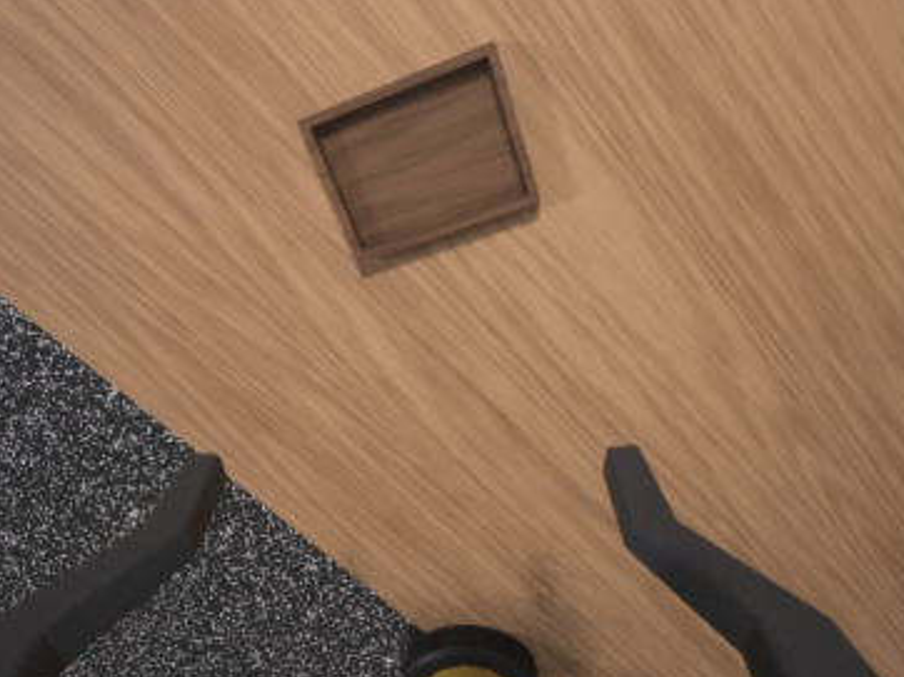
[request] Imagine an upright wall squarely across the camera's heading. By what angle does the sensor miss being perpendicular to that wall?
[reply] 24 deg
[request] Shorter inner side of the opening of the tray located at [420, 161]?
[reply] 5.4 centimeters
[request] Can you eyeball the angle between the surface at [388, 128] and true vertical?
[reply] 90 deg
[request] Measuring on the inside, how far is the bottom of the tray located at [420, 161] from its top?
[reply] 0.8 centimeters
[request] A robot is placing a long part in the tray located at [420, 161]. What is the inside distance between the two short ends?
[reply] 7.7 centimeters
